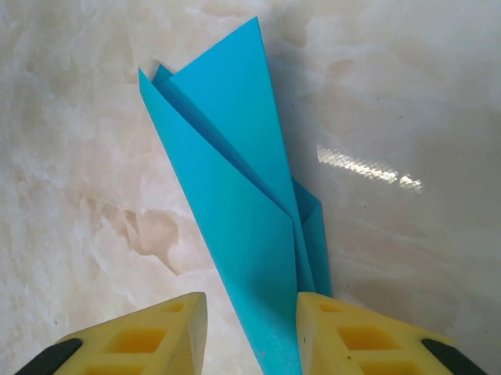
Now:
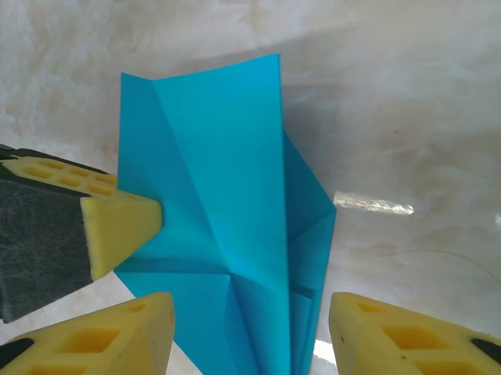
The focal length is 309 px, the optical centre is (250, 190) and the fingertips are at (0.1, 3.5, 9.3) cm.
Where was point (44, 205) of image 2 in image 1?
out of view
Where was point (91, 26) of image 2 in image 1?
[77, 20]
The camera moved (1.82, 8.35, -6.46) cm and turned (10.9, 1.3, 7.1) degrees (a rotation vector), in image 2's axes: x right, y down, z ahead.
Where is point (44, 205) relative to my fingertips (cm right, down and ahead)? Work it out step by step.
Match in image 1: out of view, so can't triangulate
Depth ~ 10.0 cm
Right of the camera = (x - centre x) * depth / focal length = (44 - 250) * 10.0 / 309 = -6.7 cm
Down from the camera = (y - centre y) * depth / focal length = (205 - 190) * 10.0 / 309 = 0.5 cm
Offset = (right, down, depth) - fingertips = (-6.7, 0.5, 10.0) - (0.1, 3.5, 9.3) = (-6.8, -3.0, 0.7) cm
Between the fingers? no
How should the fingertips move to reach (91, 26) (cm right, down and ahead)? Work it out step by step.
Match in image 1: (77, 20)
Lens distortion: small
With the camera's turn undone = (77, 20) rotated by (-10.9, -1.3, -7.1) degrees = (66, 109)
Shift in y = 109 - 26 = 83 px
Pixels from centre = 109 - 190 = -81 px
Depth = (focal length * move down - pixels from centre * move ahead) / shift = (309 * 8.35 - (-81) * (-6.46)) / 83 = (2580.15 - 523.26) / 83 = 2056.89 / 83 = 24.8 cm
Right of the camera ~ -13.0 cm
Down from the camera ~ -13.4 cm
Offset = (right, down, depth) - fingertips = (-13.0, -13.4, 24.8) - (0.1, 3.5, 9.3) = (-13.1, -16.9, 15.5) cm
Between the fingers? no
